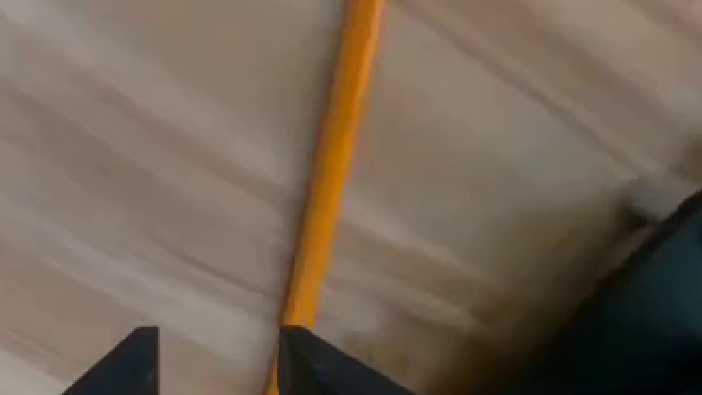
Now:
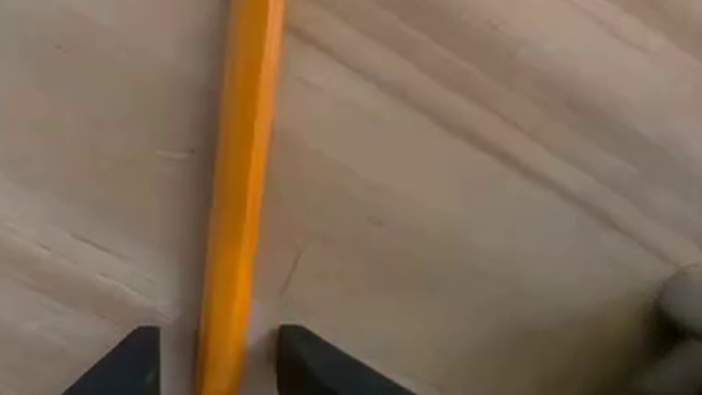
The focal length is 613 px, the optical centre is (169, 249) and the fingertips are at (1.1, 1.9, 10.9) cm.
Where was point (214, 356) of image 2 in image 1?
[316, 228]
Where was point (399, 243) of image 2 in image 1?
[448, 146]
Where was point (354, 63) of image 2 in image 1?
[430, 18]
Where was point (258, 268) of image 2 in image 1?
[353, 164]
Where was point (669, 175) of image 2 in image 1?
[639, 110]
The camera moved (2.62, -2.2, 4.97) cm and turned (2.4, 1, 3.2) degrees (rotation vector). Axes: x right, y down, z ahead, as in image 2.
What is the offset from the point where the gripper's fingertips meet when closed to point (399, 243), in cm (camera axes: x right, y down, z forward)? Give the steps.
Match in image 1: (448, 146)
Lens distortion: small
With the camera's turn undone = (448, 146) rotated by (-2.4, -1, -3.2) degrees = (428, 158)
Disparity in y = 158 - 243 = -85 px
Pixels from centre = 158 - 249 = -91 px
Depth = (focal length * move down - pixels from centre * move ahead) / disparity = (613 * (-2.2) - (-91) * 4.97) / (-85) = (-1348.6 - (-452.27)) / (-85) = -896.33 / (-85) = 10.5 cm
Right of the camera = (x - centre x) * depth / focal length = (399 - 169) * 10.5 / 613 = 3.9 cm
Down from the camera = (y - centre y) * depth / focal length = (243 - 249) * 10.5 / 613 = -0.1 cm
Offset = (right, down, depth) - fingertips = (3.9, -0.1, 10.5) - (1.1, 1.9, 10.9) = (2.8, -2.0, -0.4) cm
Would closing now pinch that exact spot? no
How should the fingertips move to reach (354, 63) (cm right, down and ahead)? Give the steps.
Match in image 1: (430, 18)
Lens distortion: too large to triangulate
Estimated depth: about 9.2 cm
Right of the camera = (x - centre x) * depth / focal length = (354 - 169) * 9.2 / 613 = 2.8 cm
Down from the camera = (y - centre y) * depth / focal length = (63 - 249) * 9.2 / 613 = -2.8 cm
Offset = (right, down, depth) - fingertips = (2.8, -2.8, 9.2) - (1.1, 1.9, 10.9) = (1.7, -4.7, -1.7) cm
Would closing now pinch that exact spot? no
